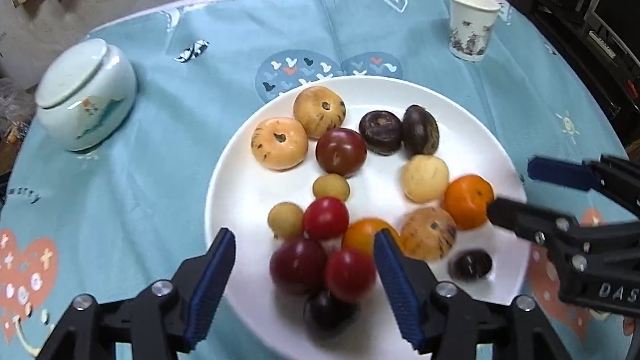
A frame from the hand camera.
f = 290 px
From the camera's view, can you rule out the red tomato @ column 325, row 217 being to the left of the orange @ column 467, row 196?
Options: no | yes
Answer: no
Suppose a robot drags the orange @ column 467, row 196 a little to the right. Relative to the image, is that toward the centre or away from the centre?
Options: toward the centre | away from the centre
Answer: away from the centre
